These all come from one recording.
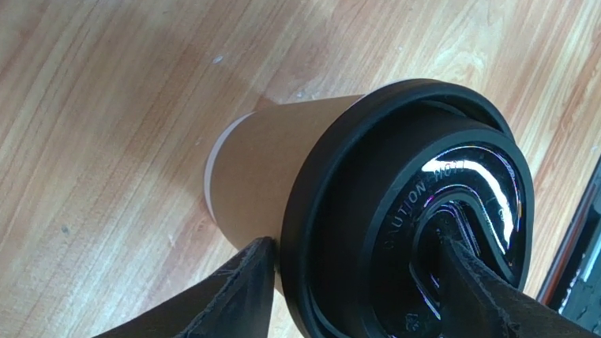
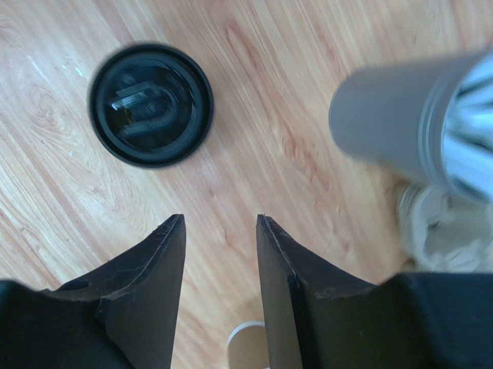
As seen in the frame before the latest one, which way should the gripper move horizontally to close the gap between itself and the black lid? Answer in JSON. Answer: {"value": "right"}
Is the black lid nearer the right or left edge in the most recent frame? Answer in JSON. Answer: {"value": "left"}
